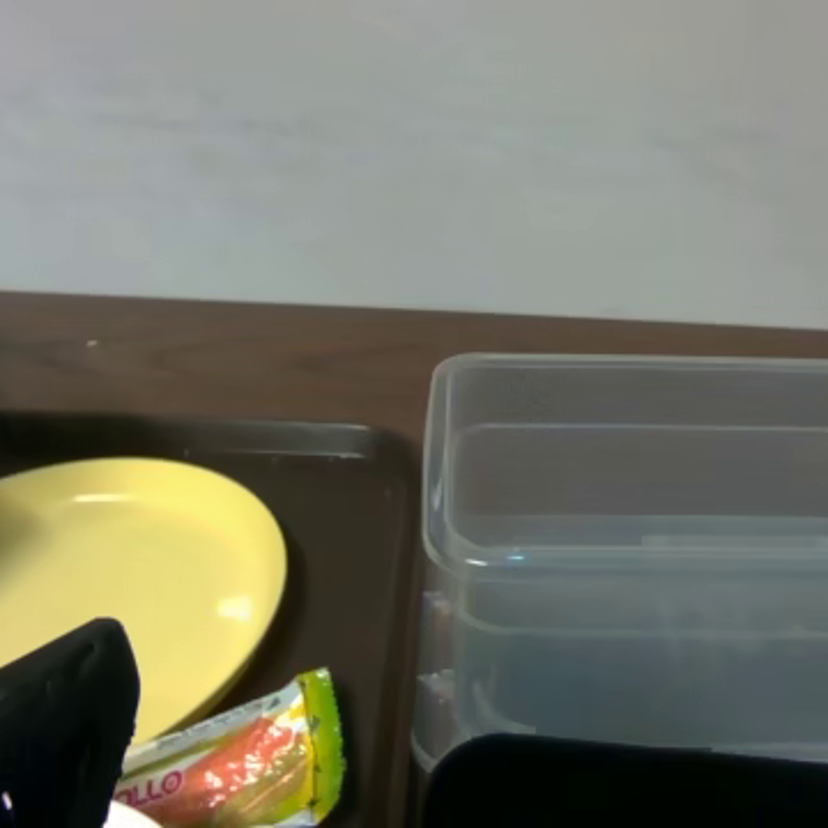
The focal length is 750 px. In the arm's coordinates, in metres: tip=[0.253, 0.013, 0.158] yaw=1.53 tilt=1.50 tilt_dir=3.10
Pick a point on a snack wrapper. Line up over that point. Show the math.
Snack wrapper: at (242, 771)
Going straight down, the gripper lands: below the picture
Offset right in the picture ≈ -0.080 m
Offset up in the picture ≈ 0.093 m
Picture right, in the arm's axes = (cos(yaw), sin(yaw)) = (cos(1.53), sin(1.53)) = (0.041, 0.999)
Picture up, in the arm's axes = (-sin(yaw), cos(yaw)) = (-0.999, 0.041)
Move = offset right * picture right + offset up * picture up = -0.080 * (0.041, 0.999) + 0.093 * (-0.999, 0.041) = (-0.096, -0.076) m
Goal = tip + move = (0.253, 0.013) + (-0.096, -0.076) = (0.157, -0.063) m
Length of the move = sqrt((-0.096)^2 + (-0.076)^2) = 0.122 m
Lined up before the move (within 0.02 m)? 0.122 >= 0.02, so no
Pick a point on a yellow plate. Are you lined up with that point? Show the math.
Yellow plate: at (139, 541)
Going straight down, the gripper lands: below the picture
Offset right in the picture ≈ -0.166 m
Offset up in the picture ≈ 0.214 m
Picture right, in the arm's axes = (cos(yaw), sin(yaw)) = (cos(1.53), sin(1.53)) = (0.041, 0.999)
Picture up, in the arm's axes = (-sin(yaw), cos(yaw)) = (-0.999, 0.041)
Move = offset right * picture right + offset up * picture up = -0.166 * (0.041, 0.999) + 0.214 * (-0.999, 0.041) = (-0.221, -0.157) m
Goal = tip + move = (0.253, 0.013) + (-0.221, -0.157) = (0.032, -0.144) m
Length of the move = sqrt((-0.221)^2 + (-0.157)^2) = 0.271 m
Lined up (within 0.02 m)? 0.271 >= 0.02, so no
